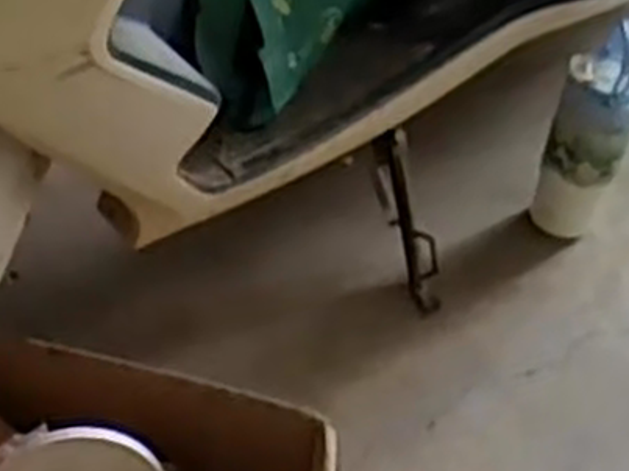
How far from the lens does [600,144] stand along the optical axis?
139.8cm

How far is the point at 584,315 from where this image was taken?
1428mm

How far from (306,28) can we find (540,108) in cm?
40.6

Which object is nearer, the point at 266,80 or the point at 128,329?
the point at 266,80

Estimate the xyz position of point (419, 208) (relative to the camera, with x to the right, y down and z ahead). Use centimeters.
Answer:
(12.0, -3.1, 142.8)

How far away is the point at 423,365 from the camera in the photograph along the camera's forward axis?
1344 mm

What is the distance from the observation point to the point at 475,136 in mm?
1450

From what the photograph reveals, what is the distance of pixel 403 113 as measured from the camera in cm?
135.4

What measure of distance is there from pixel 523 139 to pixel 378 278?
0.244 m

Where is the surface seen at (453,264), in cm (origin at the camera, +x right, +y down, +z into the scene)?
(15.9, 3.4, 142.8)

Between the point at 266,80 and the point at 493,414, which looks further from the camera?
the point at 493,414

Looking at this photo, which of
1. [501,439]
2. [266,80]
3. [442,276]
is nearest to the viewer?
[266,80]

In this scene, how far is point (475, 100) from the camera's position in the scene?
1447 mm

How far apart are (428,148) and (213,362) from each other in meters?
0.358

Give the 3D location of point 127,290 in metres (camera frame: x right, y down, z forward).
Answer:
(-0.210, 0.062, 1.343)

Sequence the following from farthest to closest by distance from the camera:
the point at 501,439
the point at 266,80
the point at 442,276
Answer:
the point at 442,276
the point at 501,439
the point at 266,80

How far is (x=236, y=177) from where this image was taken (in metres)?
1.164

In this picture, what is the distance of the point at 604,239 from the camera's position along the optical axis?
59.02 inches

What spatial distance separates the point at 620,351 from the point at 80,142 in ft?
2.386

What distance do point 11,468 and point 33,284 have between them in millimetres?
351

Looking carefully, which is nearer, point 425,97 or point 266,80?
point 266,80

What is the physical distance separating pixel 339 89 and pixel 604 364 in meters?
0.428

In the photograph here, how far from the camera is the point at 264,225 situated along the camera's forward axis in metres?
1.408
